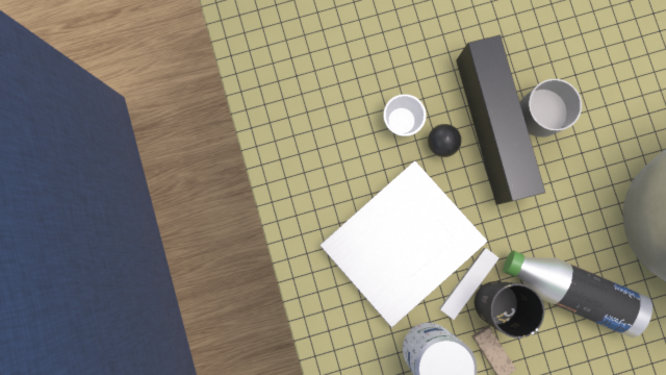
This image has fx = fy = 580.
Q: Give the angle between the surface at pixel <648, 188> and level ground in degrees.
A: About 80 deg
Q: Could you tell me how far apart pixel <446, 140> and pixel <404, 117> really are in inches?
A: About 3 inches
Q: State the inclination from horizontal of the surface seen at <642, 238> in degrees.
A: About 79 deg
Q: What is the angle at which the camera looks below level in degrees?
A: About 84 deg
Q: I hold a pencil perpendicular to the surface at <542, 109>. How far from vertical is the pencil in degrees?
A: About 0 deg
